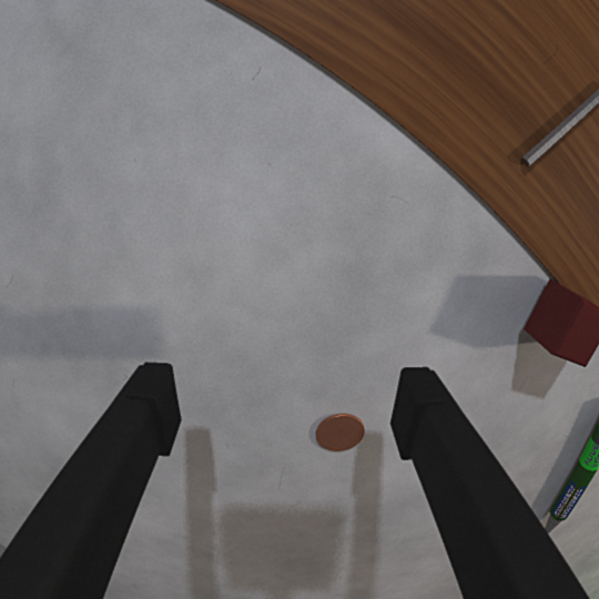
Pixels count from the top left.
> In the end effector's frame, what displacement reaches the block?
For the jaws to reach the block, they need to travel 11.7 cm to the right, 0.9 cm up and 2.6 cm forward.
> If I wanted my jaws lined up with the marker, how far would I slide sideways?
The lateral shift required before the jaws line up with the marker is 20.2 cm to the right.
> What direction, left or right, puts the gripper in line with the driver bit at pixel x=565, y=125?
To center on the driver bit at pixel x=565, y=125, the arm must translate right.
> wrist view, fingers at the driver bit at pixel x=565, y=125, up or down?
In the camera picture, the vertical way to aim at the driver bit at pixel x=565, y=125 is up.
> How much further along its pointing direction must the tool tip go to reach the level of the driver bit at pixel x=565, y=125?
Along the gripper's pointing direction, the driver bit at pixel x=565, y=125 lies ahead of the fingertips by 4.8 cm.
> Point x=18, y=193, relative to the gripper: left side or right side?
Relative to the gripper, point x=18, y=193 is on the left.
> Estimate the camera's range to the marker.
The camera depth at the marker is 19.5 cm.
